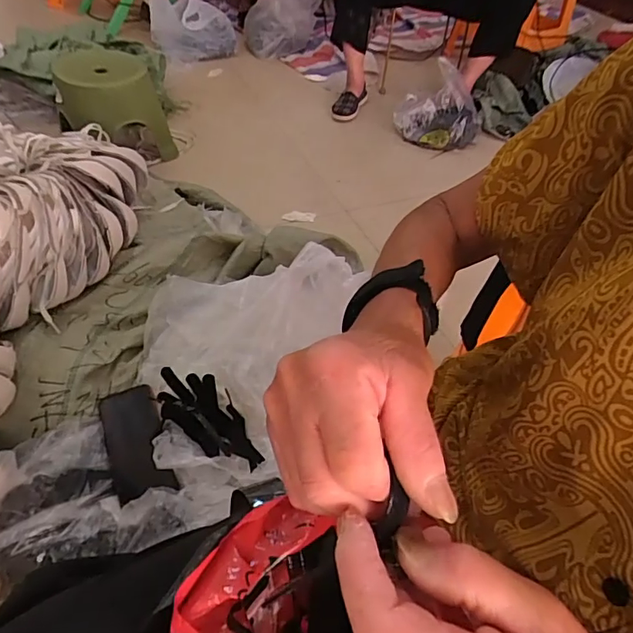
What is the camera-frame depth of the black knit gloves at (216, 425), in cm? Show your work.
Opposite edges: (160, 373), (264, 460)
Real size parallel to the image plane ≈ 18.5 cm
Apparent size = sqrt((264 - 160)^2 + (460 - 373)^2) = 136 px
Focal length ≈ 480 px
Distance = focal length * real size / apparent size = 480 * 18.5 / 136 = 65.3 cm
